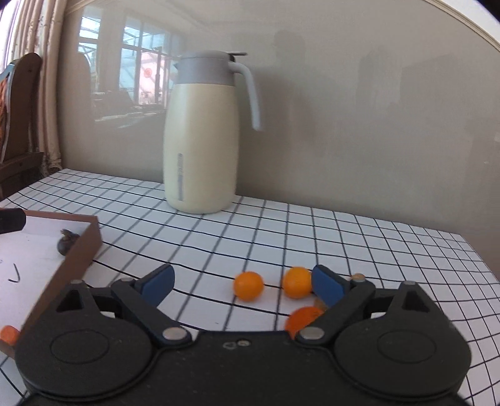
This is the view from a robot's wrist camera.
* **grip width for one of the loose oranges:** 3.2cm
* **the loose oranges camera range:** 23.0cm
